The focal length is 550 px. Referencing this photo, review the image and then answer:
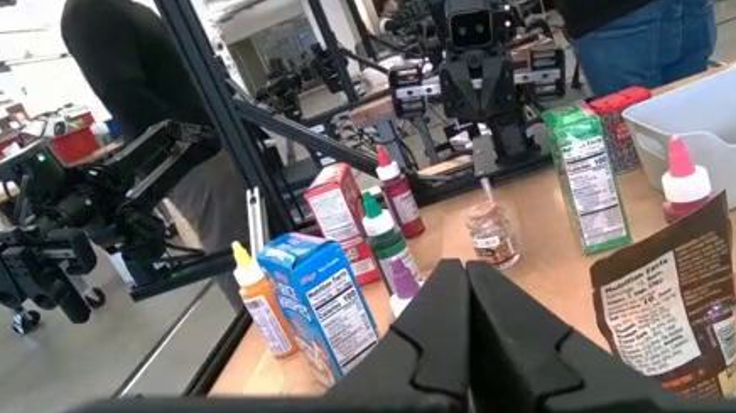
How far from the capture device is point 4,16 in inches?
163.70

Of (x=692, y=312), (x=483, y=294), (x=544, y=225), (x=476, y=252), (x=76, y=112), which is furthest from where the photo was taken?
(x=76, y=112)

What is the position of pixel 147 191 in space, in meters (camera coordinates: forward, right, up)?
(0.905, -0.348, 0.025)

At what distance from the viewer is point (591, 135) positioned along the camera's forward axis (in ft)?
1.43

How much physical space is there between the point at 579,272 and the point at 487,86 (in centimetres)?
20.0

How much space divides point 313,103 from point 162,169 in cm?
155.0

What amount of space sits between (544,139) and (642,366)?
0.51 m

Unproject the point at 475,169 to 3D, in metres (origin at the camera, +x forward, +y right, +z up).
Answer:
(0.757, 0.151, 0.052)

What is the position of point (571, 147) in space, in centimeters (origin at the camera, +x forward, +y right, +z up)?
(44.2, 16.9, 4.9)

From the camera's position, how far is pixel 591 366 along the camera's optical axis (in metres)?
0.06

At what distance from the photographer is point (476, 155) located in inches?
30.79

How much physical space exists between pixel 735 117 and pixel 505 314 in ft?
1.96

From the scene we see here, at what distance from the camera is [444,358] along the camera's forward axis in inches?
2.63

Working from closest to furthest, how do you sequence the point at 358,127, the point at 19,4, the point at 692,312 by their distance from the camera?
the point at 692,312 < the point at 358,127 < the point at 19,4

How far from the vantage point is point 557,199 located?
0.61 metres

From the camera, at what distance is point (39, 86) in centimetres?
440.8

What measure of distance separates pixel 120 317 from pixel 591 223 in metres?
3.83

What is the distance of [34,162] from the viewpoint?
2.748 feet

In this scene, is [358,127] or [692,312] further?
[358,127]

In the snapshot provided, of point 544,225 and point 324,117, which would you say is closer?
point 544,225

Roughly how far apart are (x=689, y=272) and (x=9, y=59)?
5019 millimetres

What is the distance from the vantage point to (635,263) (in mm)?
247

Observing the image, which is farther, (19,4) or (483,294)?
(19,4)
